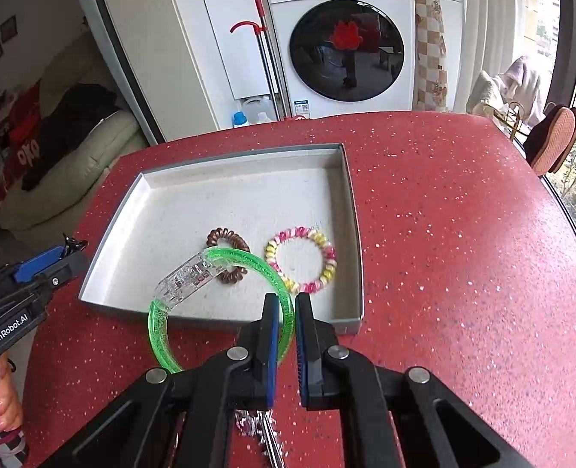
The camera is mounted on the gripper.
Distance of the spot at (507, 250) from the lens? Use a full sentence.
The range from the camera to the spot at (507, 250) is 21.0 cm.

Distance of the spot at (356, 288) from the lens? Use a full sentence.
The range from the camera to the spot at (356, 288) is 20.0 cm.

Distance of the spot at (184, 288) from the lens? Use a full sentence.
The range from the camera to the spot at (184, 288) is 13.4 cm.

Distance of the spot at (418, 60) from the lens? Use a full sentence.
The range from the camera to the spot at (418, 60) is 92.4 cm.

Distance of the spot at (94, 172) from the lens? Use a full sentence.
The range from the camera to the spot at (94, 172) is 72.4 cm.

Distance of the spot at (228, 257) from the lens? Use a full sentence.
The range from the camera to the spot at (228, 257) is 13.9 cm.

Estimate the distance that separates the spot at (507, 250) and the spot at (356, 288). Use a full sentence.
The spot at (507, 250) and the spot at (356, 288) are 18.3 cm apart.

Distance of the spot at (426, 90) relative to the spot at (228, 257)? Use a full sentence.
The estimated distance from the spot at (426, 90) to the spot at (228, 257) is 135.1 cm.

